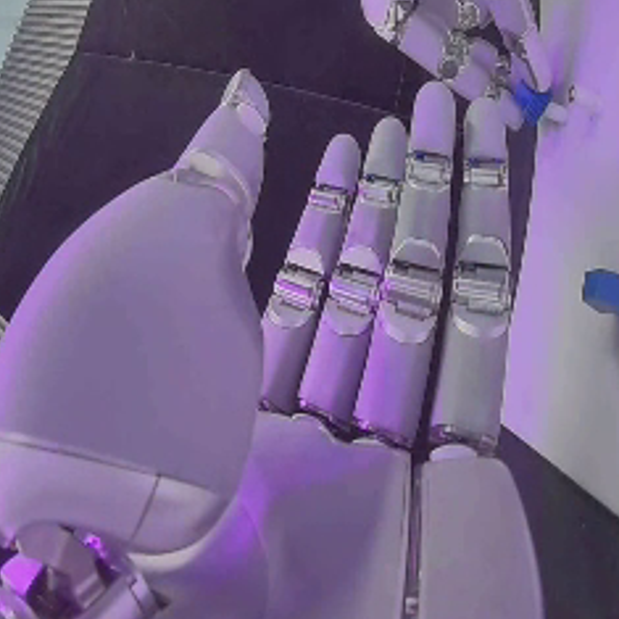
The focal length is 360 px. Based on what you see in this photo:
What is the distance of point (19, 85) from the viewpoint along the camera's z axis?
0.926m

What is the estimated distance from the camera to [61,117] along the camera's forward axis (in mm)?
849

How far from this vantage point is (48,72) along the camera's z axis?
0.895 m

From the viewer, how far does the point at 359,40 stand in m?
0.689

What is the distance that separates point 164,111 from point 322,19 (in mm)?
436

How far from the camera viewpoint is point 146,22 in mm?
796

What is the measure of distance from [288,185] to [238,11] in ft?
1.303

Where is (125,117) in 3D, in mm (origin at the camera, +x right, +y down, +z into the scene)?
(-489, -404, 804)

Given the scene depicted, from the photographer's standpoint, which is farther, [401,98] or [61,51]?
[61,51]

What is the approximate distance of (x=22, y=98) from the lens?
921 millimetres

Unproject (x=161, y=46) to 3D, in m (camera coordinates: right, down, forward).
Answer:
(-0.384, -0.563, 0.786)

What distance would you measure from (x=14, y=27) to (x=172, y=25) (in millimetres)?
948

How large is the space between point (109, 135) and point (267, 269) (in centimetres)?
55.2

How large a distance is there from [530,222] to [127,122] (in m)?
0.927

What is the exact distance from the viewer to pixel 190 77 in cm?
76.7

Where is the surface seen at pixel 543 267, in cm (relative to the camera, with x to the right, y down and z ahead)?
(13.8, -1.2, 19.3)

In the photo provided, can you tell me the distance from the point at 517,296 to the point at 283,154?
2.026 feet

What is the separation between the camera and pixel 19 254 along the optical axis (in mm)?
870

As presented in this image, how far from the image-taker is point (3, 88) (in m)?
0.946
